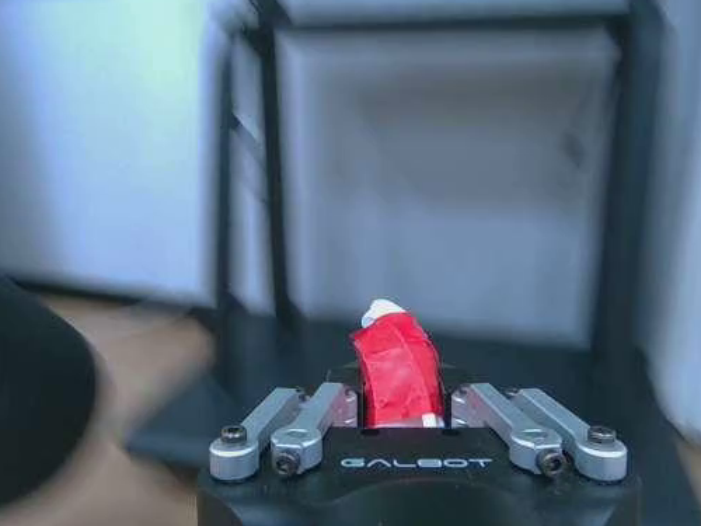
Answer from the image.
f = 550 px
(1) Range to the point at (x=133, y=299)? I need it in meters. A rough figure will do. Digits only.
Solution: 1.21
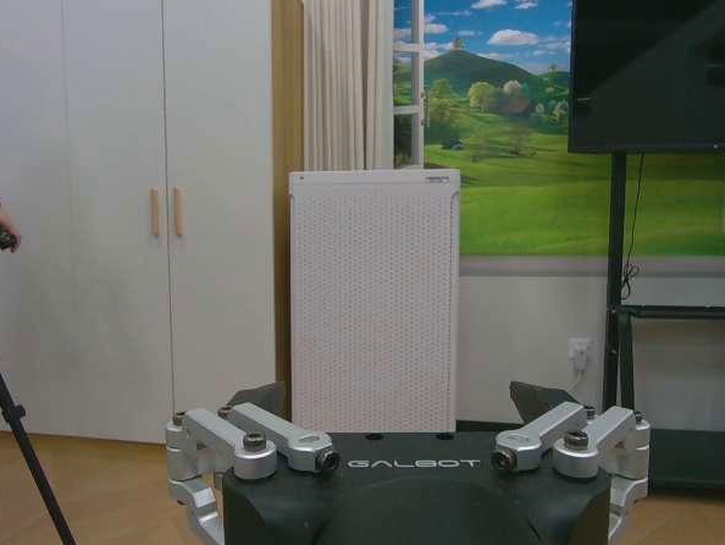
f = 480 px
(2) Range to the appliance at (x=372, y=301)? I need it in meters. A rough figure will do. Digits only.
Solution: 1.55
